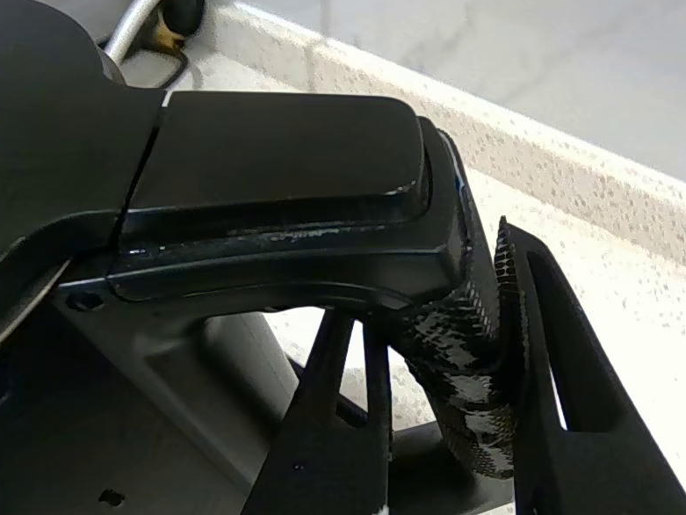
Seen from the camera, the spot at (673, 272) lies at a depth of 316 mm.
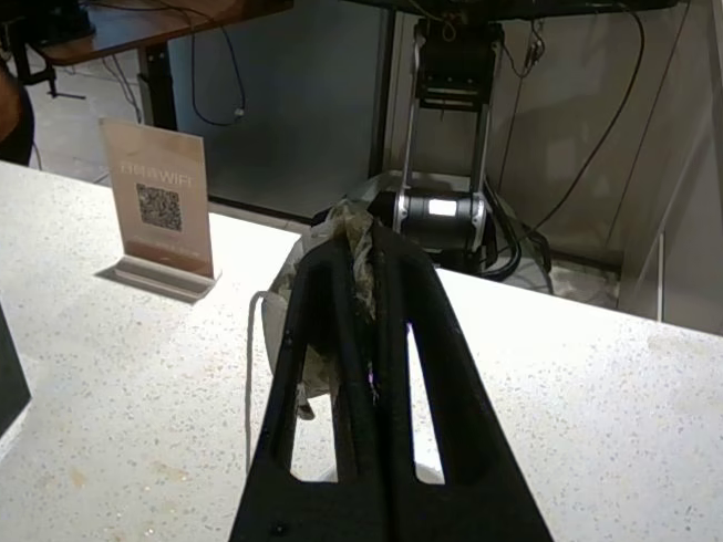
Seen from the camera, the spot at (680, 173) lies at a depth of 1341 mm.
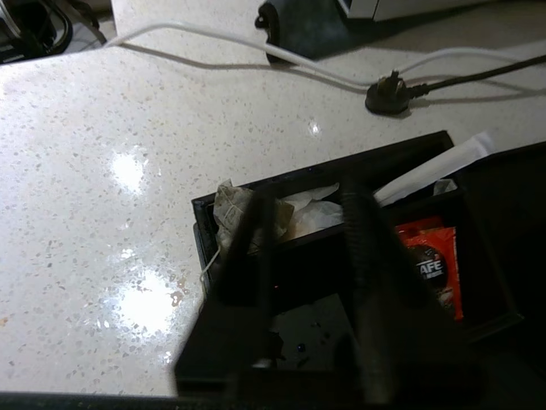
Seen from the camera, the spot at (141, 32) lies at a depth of 364 mm.
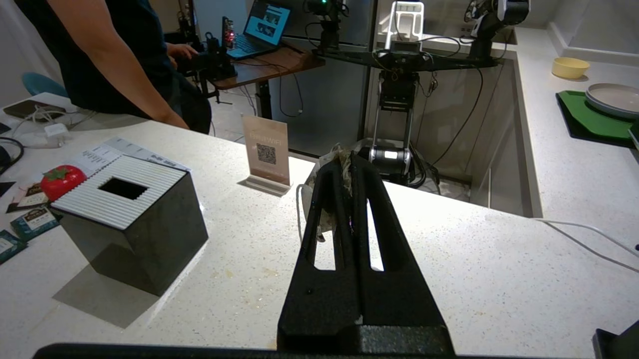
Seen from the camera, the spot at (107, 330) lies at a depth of 453 mm.
